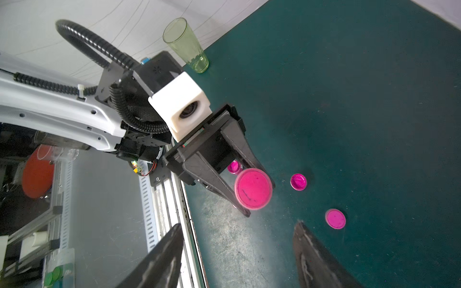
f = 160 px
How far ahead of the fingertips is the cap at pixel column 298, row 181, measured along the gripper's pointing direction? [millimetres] About 217 mm.
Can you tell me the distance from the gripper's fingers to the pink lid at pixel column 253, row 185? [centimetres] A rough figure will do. About 5 cm.
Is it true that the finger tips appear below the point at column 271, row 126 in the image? Yes.
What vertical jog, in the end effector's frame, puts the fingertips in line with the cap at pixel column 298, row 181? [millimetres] Down by 144 mm.
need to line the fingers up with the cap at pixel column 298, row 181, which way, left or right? Right.
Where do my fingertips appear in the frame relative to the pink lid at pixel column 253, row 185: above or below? Below.
